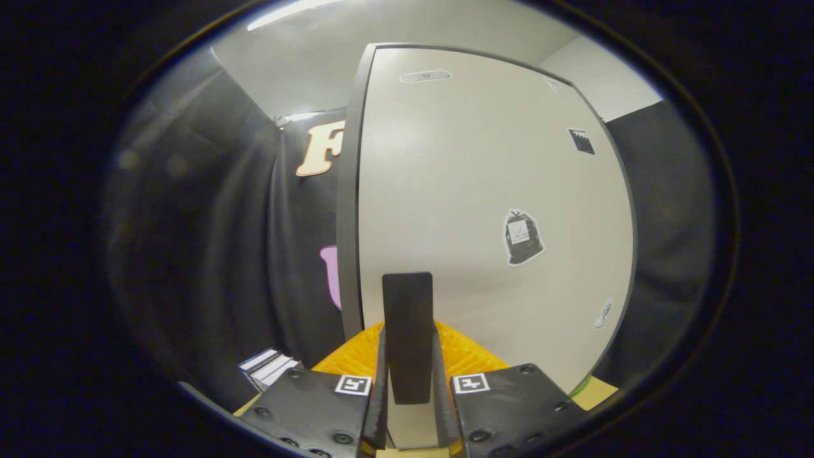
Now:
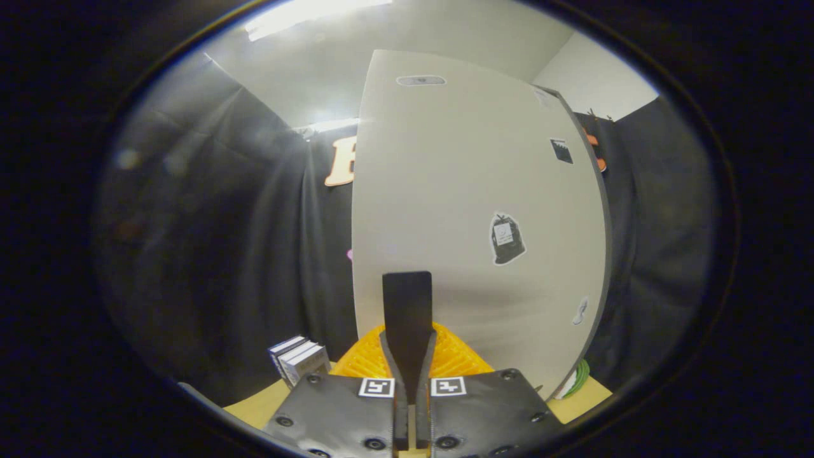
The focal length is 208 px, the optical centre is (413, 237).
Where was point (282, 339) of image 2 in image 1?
[253, 353]
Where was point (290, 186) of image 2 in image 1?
[258, 176]
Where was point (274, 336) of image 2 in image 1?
[244, 348]
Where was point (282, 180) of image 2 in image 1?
[250, 170]
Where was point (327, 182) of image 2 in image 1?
[298, 172]
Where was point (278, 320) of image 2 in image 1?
[247, 329]
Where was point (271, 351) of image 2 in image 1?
[242, 368]
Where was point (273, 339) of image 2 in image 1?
[243, 352]
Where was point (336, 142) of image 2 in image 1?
[312, 129]
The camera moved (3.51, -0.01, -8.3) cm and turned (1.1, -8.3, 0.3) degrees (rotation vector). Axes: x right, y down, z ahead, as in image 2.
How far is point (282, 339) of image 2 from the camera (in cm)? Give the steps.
Same point in image 1: (253, 353)
Lens distortion: too large to triangulate
Depth ≈ 62.9 cm
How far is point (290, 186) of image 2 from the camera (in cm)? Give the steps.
Same point in image 1: (258, 176)
Lens distortion: too large to triangulate
Depth ≈ 81.7 cm
